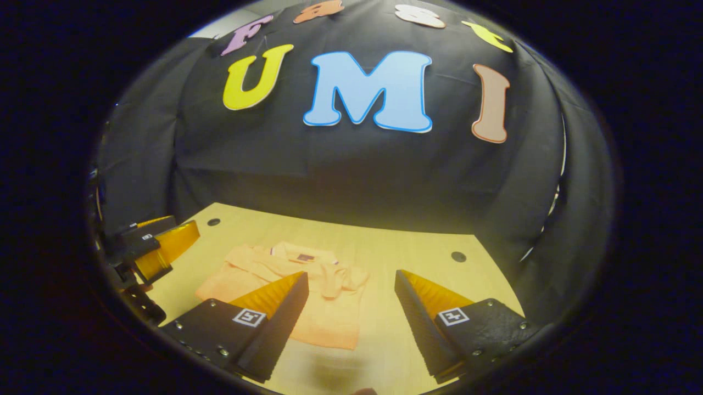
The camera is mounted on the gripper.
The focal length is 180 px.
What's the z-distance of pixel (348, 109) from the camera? 400 millimetres or so.
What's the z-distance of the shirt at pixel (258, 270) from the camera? 341 millimetres or so.
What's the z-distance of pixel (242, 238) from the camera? 444 millimetres or so.
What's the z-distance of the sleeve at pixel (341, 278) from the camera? 352 millimetres or so.
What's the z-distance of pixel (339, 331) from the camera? 227 millimetres or so.
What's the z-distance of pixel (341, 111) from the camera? 406 millimetres or so.
